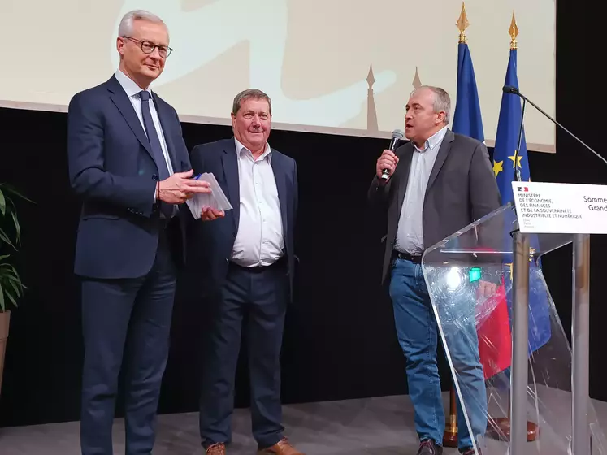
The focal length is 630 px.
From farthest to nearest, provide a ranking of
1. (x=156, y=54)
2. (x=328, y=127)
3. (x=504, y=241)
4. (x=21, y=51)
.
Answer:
(x=328, y=127)
(x=21, y=51)
(x=156, y=54)
(x=504, y=241)

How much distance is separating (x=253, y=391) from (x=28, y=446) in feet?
3.52

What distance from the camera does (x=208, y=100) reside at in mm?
3188

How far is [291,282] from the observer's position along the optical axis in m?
2.79

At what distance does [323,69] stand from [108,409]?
6.90 ft

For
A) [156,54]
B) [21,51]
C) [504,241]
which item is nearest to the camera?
[504,241]

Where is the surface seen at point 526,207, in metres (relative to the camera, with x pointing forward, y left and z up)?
(1.46, -0.51, 0.05)

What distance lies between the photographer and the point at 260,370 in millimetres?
2771

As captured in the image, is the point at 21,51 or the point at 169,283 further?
the point at 21,51

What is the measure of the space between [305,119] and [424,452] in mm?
1757

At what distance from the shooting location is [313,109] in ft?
11.2

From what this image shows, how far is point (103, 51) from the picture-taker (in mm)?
2988

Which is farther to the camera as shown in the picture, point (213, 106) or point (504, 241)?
point (213, 106)

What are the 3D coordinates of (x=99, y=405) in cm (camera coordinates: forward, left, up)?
(209, 67, -59)

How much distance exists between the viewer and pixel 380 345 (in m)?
4.00

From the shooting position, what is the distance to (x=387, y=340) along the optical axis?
401 cm

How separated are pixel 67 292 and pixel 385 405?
1926mm

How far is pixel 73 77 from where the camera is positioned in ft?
9.64

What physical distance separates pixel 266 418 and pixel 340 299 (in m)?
1.26

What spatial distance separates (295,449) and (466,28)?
2477 millimetres

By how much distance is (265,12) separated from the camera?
10.8ft

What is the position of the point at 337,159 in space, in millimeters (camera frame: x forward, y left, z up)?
(3854, -207, 412)

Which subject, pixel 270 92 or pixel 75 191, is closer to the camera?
pixel 75 191
